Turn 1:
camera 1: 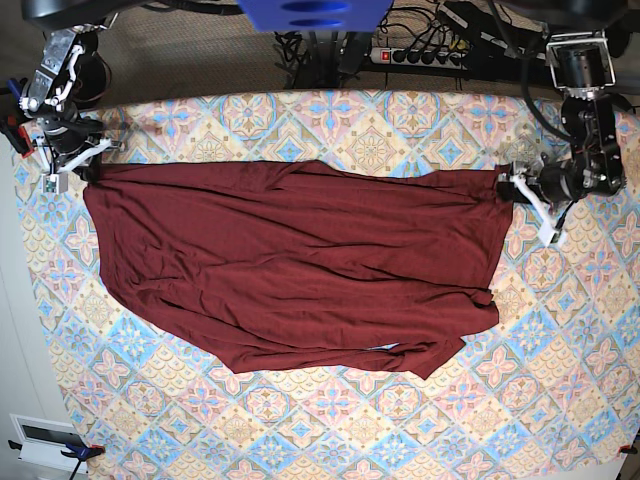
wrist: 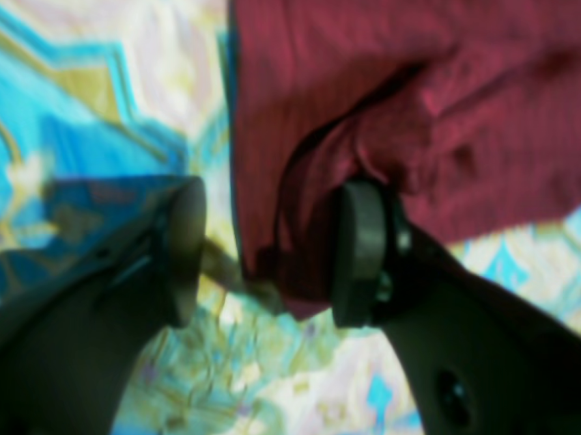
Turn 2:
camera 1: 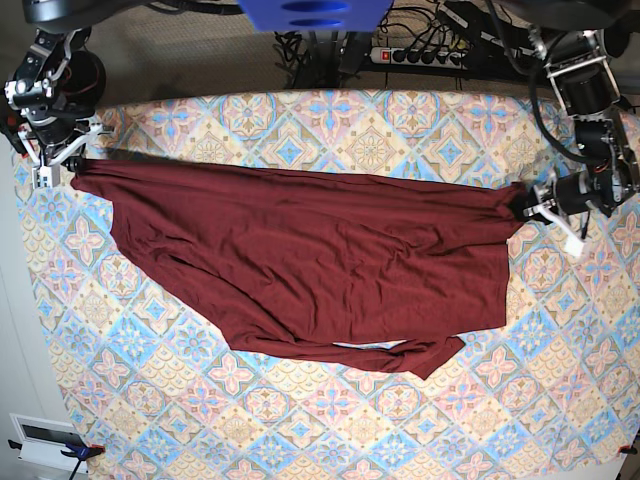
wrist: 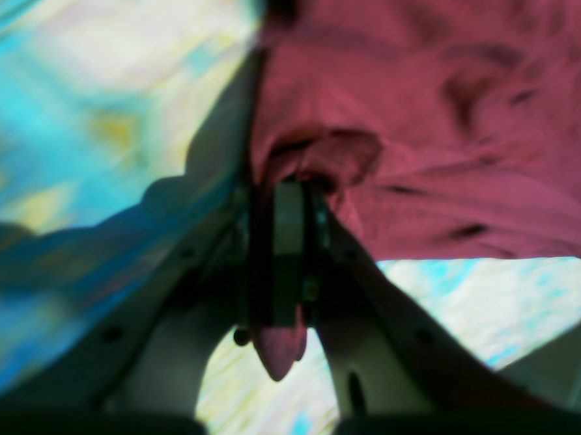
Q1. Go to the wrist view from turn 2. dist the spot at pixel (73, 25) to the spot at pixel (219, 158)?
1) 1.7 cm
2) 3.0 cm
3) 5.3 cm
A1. 3) 5.3 cm

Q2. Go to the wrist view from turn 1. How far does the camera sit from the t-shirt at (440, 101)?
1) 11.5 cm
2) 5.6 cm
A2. 1) 11.5 cm

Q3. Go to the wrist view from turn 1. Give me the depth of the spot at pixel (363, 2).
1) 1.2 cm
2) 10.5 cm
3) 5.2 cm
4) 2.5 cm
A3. 2) 10.5 cm

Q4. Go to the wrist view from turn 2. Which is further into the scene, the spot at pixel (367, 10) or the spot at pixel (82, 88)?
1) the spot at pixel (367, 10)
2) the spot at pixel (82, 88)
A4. 1) the spot at pixel (367, 10)

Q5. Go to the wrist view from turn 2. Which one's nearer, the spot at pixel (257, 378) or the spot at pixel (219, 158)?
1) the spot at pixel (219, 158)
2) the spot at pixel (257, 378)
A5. 1) the spot at pixel (219, 158)

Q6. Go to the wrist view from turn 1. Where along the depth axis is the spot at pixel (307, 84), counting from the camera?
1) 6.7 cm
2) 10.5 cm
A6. 2) 10.5 cm

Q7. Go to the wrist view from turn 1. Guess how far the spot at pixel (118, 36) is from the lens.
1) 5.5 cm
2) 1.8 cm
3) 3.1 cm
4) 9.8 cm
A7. 4) 9.8 cm

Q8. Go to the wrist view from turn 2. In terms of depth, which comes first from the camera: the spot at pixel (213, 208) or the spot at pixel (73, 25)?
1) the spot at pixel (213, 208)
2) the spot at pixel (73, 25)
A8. 2) the spot at pixel (73, 25)

